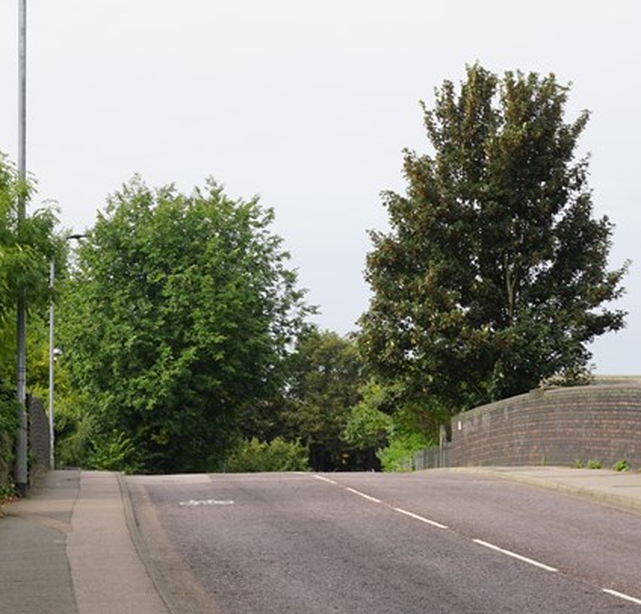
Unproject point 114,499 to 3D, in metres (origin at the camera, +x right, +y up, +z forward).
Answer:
(-3.62, -3.38, 25.03)

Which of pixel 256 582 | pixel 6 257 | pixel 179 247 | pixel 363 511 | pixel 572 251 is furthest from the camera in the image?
pixel 179 247

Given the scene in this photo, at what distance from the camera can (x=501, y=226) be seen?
48.7 m

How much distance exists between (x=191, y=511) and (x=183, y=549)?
509 centimetres

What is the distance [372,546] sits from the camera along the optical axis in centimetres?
1788

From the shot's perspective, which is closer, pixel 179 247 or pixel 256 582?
pixel 256 582

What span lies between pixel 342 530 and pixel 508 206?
30.2 meters

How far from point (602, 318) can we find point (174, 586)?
118ft

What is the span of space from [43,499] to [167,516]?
4315 millimetres

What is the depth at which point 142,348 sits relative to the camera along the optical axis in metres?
57.7

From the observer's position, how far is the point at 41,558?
1677 centimetres

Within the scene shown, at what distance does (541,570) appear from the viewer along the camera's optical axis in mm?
15646

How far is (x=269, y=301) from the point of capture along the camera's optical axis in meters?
60.5

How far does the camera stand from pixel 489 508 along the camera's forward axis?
76.2 feet

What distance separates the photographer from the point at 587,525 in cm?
2088

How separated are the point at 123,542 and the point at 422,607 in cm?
621

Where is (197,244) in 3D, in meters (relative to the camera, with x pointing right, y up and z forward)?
(-5.11, 2.61, 59.03)

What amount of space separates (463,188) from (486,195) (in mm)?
822

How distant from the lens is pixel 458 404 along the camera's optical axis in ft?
171

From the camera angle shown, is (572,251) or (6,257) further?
(572,251)

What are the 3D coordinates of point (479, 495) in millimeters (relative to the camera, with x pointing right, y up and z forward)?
(2933, -3460, 26090)

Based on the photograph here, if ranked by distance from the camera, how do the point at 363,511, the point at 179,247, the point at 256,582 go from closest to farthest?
the point at 256,582 < the point at 363,511 < the point at 179,247
